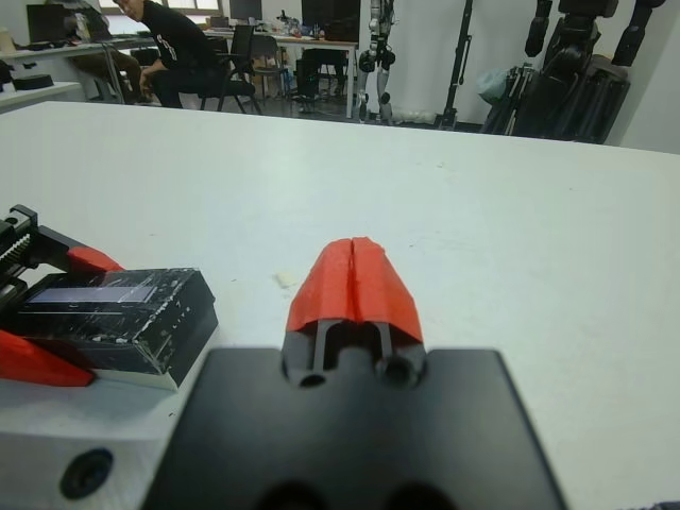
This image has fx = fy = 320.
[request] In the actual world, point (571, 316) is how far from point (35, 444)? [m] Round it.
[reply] 0.30
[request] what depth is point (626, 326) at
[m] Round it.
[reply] 0.21
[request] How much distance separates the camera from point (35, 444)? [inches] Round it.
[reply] 5
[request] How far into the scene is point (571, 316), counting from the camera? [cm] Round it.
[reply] 21
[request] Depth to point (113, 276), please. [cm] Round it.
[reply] 17
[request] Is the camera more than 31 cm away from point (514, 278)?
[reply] no
